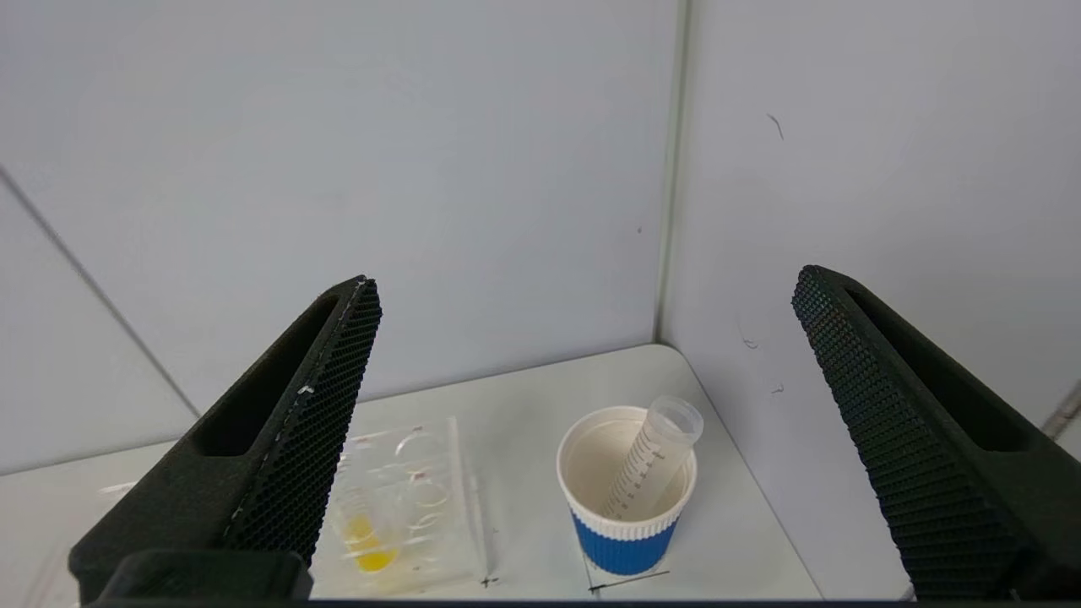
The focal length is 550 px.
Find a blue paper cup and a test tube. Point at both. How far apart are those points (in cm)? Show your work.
Blue paper cup: at (625, 545), depth ≈ 30.1 cm
Test tube: at (670, 433), depth ≈ 31.3 cm
Difference across the image ≈ 6.5 cm
Depth difference = 31.3 - 30.1 = 1.2 cm
Straight-line distance = √(difference across the image² + depth difference²) = √(6.5² + 1.2²) = 6.6 cm
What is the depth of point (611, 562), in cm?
32.7
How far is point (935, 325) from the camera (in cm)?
20.5
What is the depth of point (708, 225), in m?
0.37
